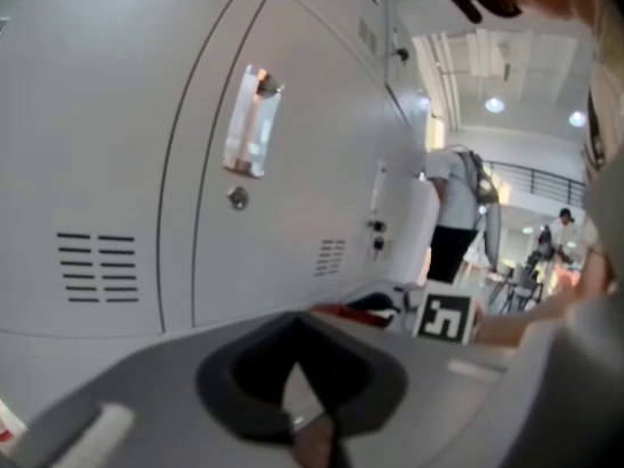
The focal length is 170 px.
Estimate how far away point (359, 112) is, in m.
0.25
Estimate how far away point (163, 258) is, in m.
0.13
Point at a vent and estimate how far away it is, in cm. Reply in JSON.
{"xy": [331, 252], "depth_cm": 28.2}
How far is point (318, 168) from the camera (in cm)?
22.0
